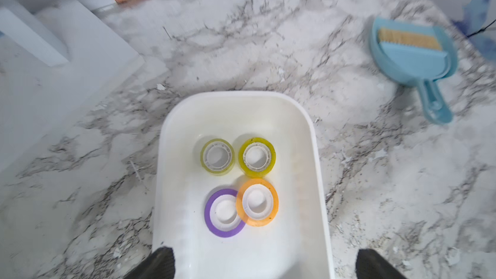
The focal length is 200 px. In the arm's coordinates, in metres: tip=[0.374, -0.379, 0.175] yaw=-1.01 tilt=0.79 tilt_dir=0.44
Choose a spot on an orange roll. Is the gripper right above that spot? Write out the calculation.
Orange roll: pixel (257, 202)
Where the gripper would land: (249, 231)
Offset right in the picture ~ 0.009 m
Offset up in the picture ~ 0.031 m
Picture right, in the arm's axes = (cos(yaw), sin(yaw)) = (cos(-1.01), sin(-1.01)) = (0.532, -0.847)
Picture up, in the arm's axes = (-sin(yaw), cos(yaw)) = (0.847, 0.532)
Move = offset right * picture right + offset up * picture up = 0.009 * (0.532, -0.847) + 0.031 * (0.847, 0.532) = (0.031, 0.009) m
Target = tip + move = (0.374, -0.379) + (0.031, 0.009) = (0.405, -0.370) m
Distance to move = sqrt(0.031**2 + 0.009**2) = 0.032 m
Lined up (within 0.02 m)? 0.032 >= 0.02, so no
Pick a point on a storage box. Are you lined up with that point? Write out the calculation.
Storage box: pixel (248, 275)
Where the gripper would land: (249, 231)
Offset right in the picture ~ -0.001 m
Offset up in the picture ~ -0.043 m
Picture right, in the arm's axes = (cos(yaw), sin(yaw)) = (cos(-1.01), sin(-1.01)) = (0.532, -0.847)
Picture up, in the arm's axes = (-sin(yaw), cos(yaw)) = (0.847, 0.532)
Move = offset right * picture right + offset up * picture up = -0.001 * (0.532, -0.847) + (-0.043) * (0.847, 0.532) = (-0.037, -0.022) m
Target = tip + move = (0.374, -0.379) + (-0.037, -0.022) = (0.337, -0.401) m
Distance to move = sqrt((-0.037)**2 + (-0.022)**2) = 0.043 m
Lined up (within 0.02 m)? 0.043 >= 0.02, so no
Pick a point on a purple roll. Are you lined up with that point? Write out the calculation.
Purple roll: pixel (223, 212)
Where the gripper would land: (249, 231)
Offset right in the picture ~ -0.032 m
Offset up in the picture ~ 0.020 m
Picture right, in the arm's axes = (cos(yaw), sin(yaw)) = (cos(-1.01), sin(-1.01)) = (0.532, -0.847)
Picture up, in the arm's axes = (-sin(yaw), cos(yaw)) = (0.847, 0.532)
Move = offset right * picture right + offset up * picture up = -0.032 * (0.532, -0.847) + 0.020 * (0.847, 0.532) = (0.000, 0.038) m
Target = tip + move = (0.374, -0.379) + (0.000, 0.038) = (0.374, -0.341) m
Distance to move = sqrt(0.000**2 + 0.038**2) = 0.038 m
Lined up (within 0.02 m)? 0.038 >= 0.02, so no
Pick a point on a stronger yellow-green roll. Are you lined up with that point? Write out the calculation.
Stronger yellow-green roll: pixel (256, 156)
Where the gripper would land: (249, 231)
Offset right in the picture ~ 0.006 m
Offset up in the picture ~ 0.085 m
Picture right, in the arm's axes = (cos(yaw), sin(yaw)) = (cos(-1.01), sin(-1.01)) = (0.532, -0.847)
Picture up, in the arm's axes = (-sin(yaw), cos(yaw)) = (0.847, 0.532)
Move = offset right * picture right + offset up * picture up = 0.006 * (0.532, -0.847) + 0.085 * (0.847, 0.532) = (0.075, 0.040) m
Target = tip + move = (0.374, -0.379) + (0.075, 0.040) = (0.449, -0.339) m
Distance to move = sqrt(0.075**2 + 0.040**2) = 0.085 m
Lined up (within 0.02 m)? 0.085 >= 0.02, so no
